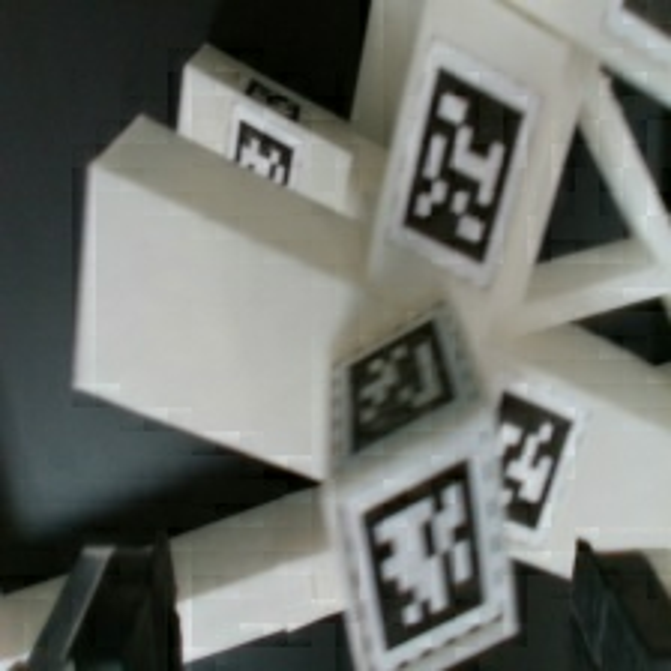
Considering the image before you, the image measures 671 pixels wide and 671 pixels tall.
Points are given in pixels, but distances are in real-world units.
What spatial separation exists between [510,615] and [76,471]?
0.709 feet

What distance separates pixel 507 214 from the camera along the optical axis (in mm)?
106

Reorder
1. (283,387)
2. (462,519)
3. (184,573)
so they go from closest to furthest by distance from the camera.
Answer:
(462,519) → (283,387) → (184,573)

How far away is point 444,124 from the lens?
10.1 centimetres

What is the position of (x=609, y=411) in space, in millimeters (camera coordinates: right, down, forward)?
(67, 11, 118)

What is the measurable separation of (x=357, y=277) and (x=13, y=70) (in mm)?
166

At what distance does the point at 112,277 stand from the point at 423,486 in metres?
0.073

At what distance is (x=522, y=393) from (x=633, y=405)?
2.9 cm

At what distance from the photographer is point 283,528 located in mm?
228

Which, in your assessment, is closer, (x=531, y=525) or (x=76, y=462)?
(x=531, y=525)

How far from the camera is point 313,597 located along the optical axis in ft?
0.730

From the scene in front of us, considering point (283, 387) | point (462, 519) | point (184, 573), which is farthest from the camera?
point (184, 573)

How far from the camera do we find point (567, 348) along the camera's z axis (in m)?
0.124

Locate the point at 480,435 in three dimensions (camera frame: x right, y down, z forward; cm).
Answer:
(2.4, 1.0, 8.2)

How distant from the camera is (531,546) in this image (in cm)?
13.0

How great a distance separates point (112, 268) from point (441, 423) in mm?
74

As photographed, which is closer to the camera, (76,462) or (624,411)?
(624,411)

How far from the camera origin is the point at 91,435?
0.230m

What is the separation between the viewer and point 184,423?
0.114 meters

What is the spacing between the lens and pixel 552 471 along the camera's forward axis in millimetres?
123

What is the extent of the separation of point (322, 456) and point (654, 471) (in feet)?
0.282

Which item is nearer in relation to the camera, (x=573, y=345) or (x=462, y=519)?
(x=462, y=519)

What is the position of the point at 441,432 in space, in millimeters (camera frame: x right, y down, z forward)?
(18, 10, 83)
